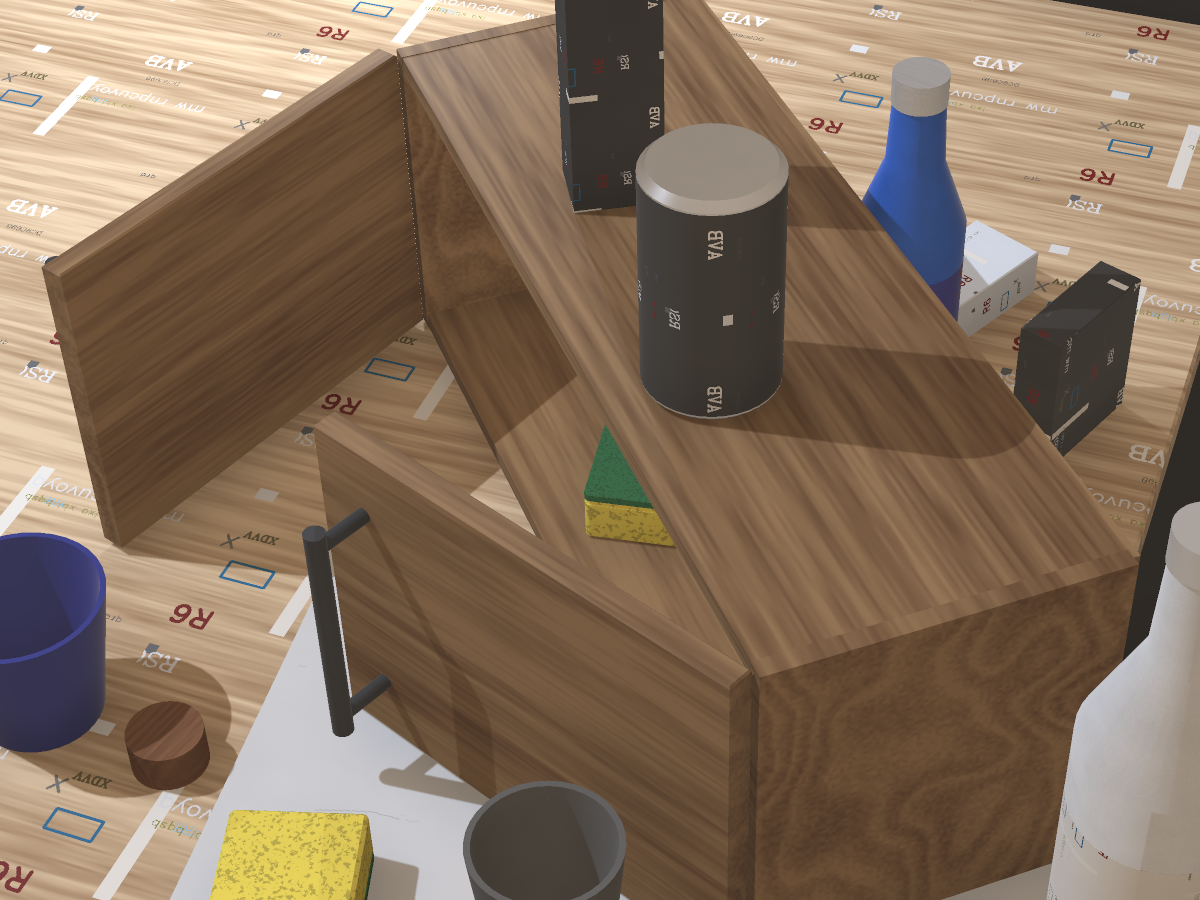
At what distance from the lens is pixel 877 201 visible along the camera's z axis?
125.5cm

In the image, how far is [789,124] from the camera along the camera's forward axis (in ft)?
4.102

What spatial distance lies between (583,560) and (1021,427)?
29.2cm

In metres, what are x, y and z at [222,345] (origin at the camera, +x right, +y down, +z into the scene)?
(-0.207, -0.057, 1.293)

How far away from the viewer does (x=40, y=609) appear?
3.997 feet

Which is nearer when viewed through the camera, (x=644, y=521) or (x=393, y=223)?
(x=644, y=521)

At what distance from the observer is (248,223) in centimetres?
126.9

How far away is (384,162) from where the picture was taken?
4.406ft

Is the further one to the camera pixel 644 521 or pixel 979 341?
pixel 979 341

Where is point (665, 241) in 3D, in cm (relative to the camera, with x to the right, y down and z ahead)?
(2.8, -8.9, 101.2)

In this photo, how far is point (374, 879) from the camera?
1.124 meters

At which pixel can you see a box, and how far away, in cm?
[1078, 355], 128.7 cm

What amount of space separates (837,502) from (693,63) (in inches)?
14.12

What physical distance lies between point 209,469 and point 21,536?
156mm

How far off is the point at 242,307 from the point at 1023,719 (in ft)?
1.641

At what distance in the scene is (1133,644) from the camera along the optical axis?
2.076 m

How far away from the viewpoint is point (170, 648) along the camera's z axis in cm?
124.4

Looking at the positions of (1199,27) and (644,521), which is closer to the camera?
(644,521)
